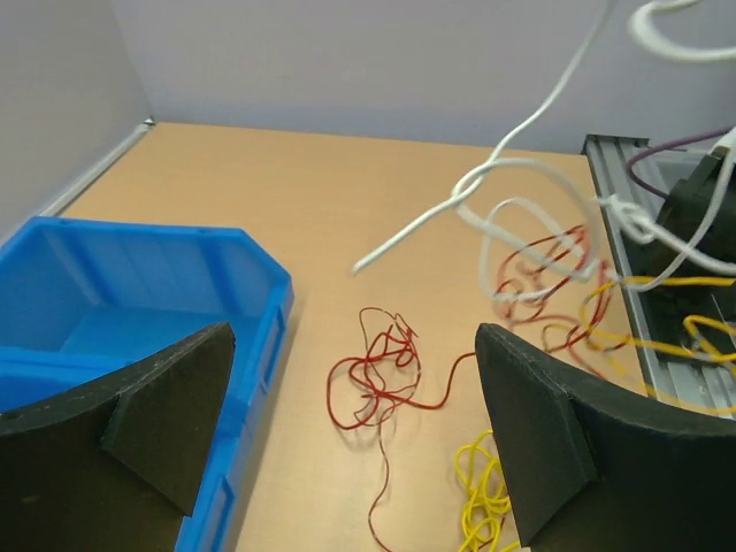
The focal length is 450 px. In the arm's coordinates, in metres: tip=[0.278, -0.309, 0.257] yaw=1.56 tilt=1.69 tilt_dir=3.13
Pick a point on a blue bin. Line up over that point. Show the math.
Blue bin: at (98, 296)
Where the gripper would land: (380, 550)
Error right in the picture ≈ -0.290 m
Error up in the picture ≈ 0.229 m
Picture right, in the arm's axes = (cos(yaw), sin(yaw)) = (cos(1.56), sin(1.56)) = (0.011, 1.000)
Picture up, in the arm's axes = (-sin(yaw), cos(yaw)) = (-1.000, 0.011)
Move = error right × picture right + error up × picture up = -0.290 × (0.011, 1.000) + 0.229 × (-1.000, 0.011) = (-0.232, -0.287) m
Goal = tip + move = (0.278, -0.309) + (-0.232, -0.287) = (0.046, -0.596) m
Distance to move = √((-0.232)² + (-0.287)²) = 0.369 m
Lined up before the move (within 0.02 m)? 0.369 ≥ 0.02, so no
